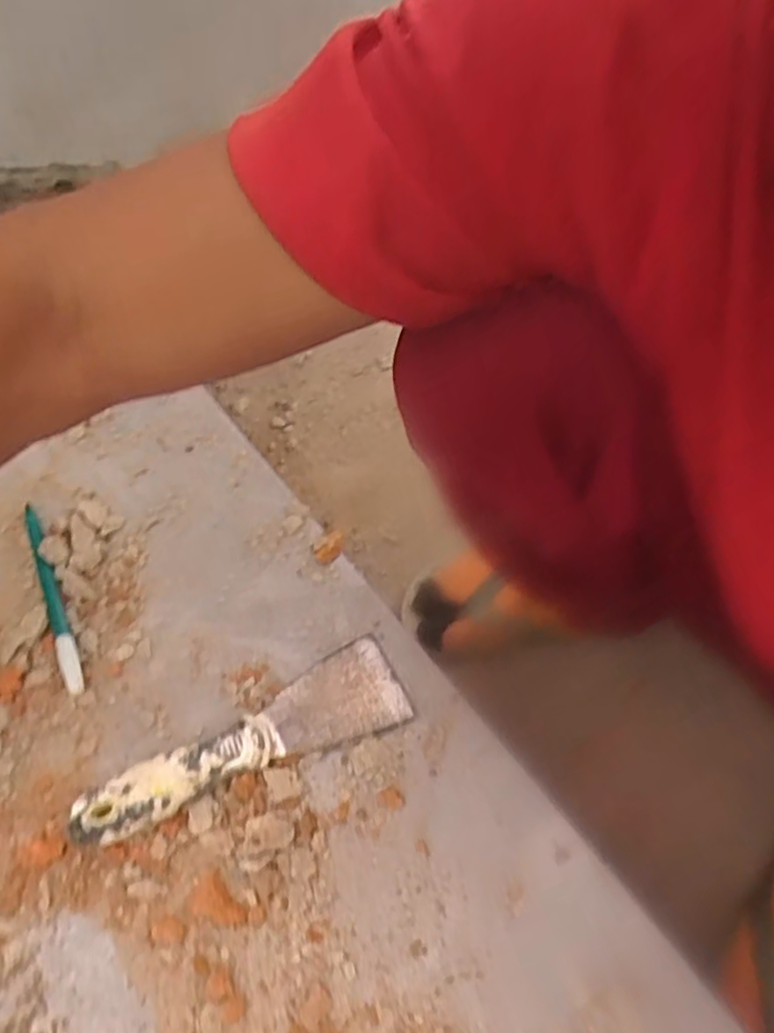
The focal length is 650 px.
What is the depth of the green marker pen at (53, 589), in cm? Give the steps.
Edges: (32, 506), (77, 696)
Actual size parallel to the image plane ≈ 12.5 cm
Size in the image = √((77 - 32)² + (696 - 506)²) = 195 px
Depth = focal length · actual size / size in the image = 650 · 12.5 / 195 = 41.7 cm
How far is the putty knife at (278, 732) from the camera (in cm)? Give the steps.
Edges: (71, 835), (396, 675)
Actual size parallel to the image plane ≈ 21.0 cm
Size in the image = √((396 - 71)² + (835 - 675)²) = 362 px
Depth = focal length · actual size / size in the image = 650 · 21.0 / 362 = 37.7 cm
